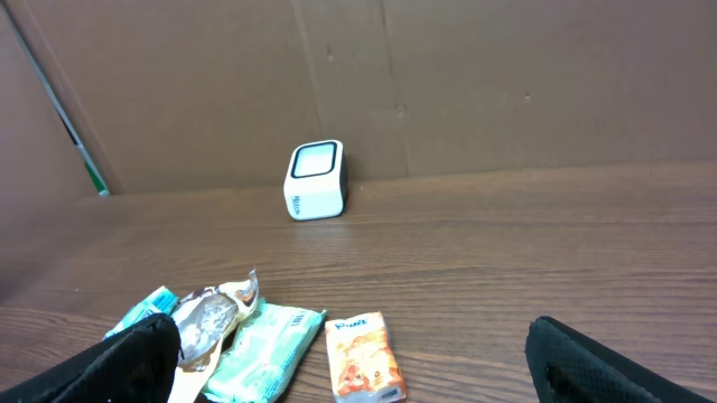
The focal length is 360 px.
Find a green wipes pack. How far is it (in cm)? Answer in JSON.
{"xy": [250, 378], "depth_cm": 28.0}
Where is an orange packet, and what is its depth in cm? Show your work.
Location: (366, 378)
Endpoints: (329, 365), (392, 355)
Size in the image = √((392 − 329)² + (365 − 355)²) = 64 px
True size ≈ 4.9 cm
Depth = focal length × true size / size in the image = 360 × 4.9 / 64 = 27.6 cm
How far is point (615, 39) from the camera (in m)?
0.461
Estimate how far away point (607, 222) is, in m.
0.408
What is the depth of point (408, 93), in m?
0.579
